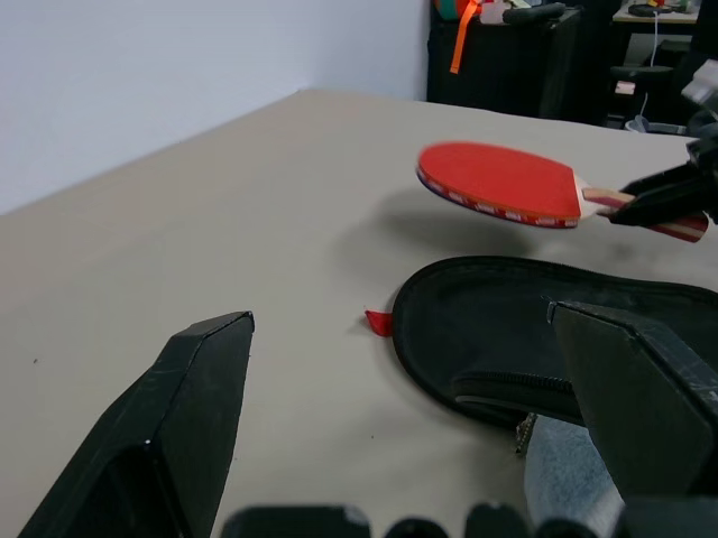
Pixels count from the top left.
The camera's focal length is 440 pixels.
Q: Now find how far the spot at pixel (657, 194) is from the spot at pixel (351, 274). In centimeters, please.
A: It's about 23.9cm.
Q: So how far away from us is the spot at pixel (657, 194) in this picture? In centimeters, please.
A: Looks like 32.3cm.
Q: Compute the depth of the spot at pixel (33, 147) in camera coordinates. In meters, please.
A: The depth is 0.498m.
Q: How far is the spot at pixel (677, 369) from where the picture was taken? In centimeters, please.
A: Looks like 6.6cm.
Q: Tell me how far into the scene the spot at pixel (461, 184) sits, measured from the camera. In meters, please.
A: That's 0.350m.
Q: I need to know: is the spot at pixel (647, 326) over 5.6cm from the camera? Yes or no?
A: yes
